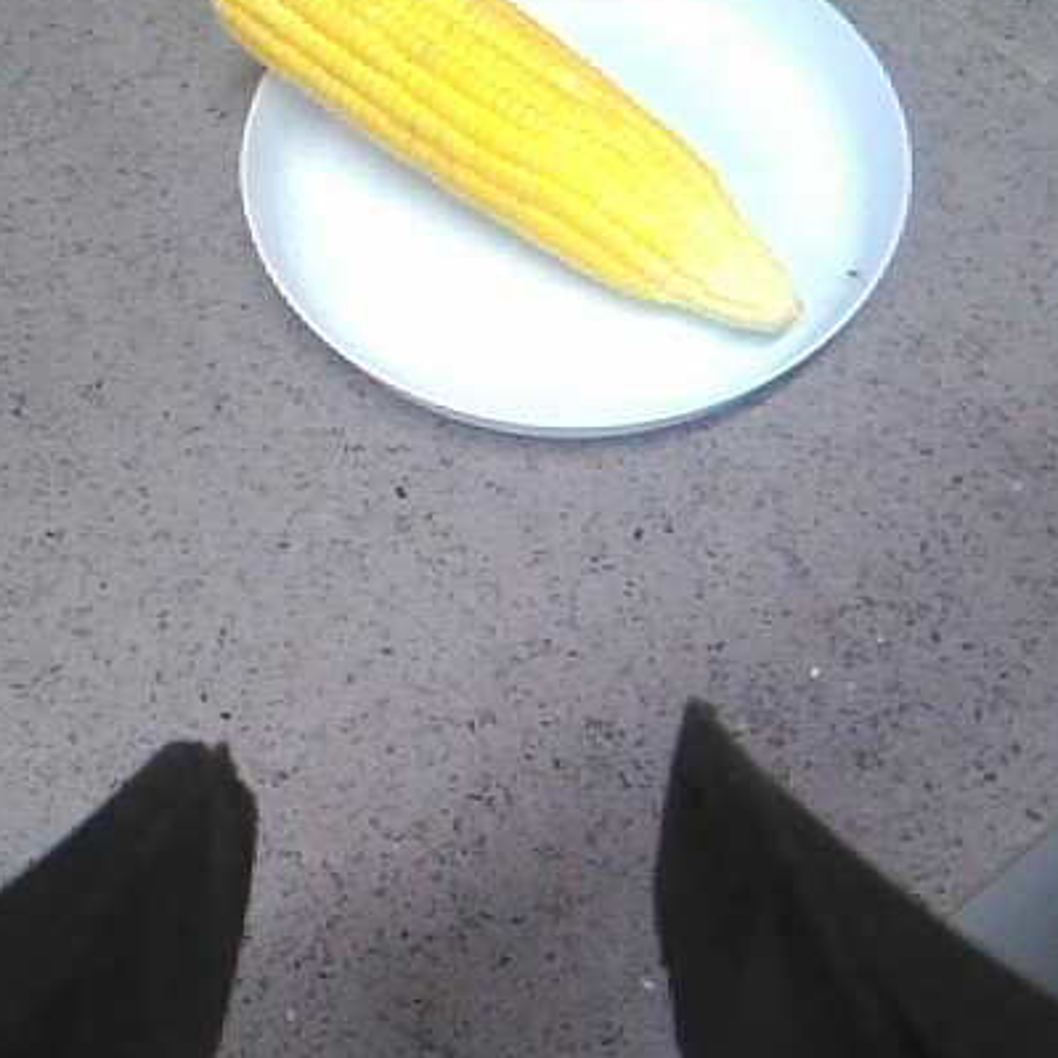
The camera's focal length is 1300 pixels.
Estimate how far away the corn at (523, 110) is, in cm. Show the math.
Actual span ~ 4.6 cm
Edges: (461, 200), (568, 48)
Apparent span = sqrt((568 - 461)**2 + (200 - 48)**2) = 186 px
Distance = focal length * actual span / apparent span = 1300 * 4.6 / 186 = 32.2 cm
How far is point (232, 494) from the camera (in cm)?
33.7
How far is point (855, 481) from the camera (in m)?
0.331
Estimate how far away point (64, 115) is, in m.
0.401
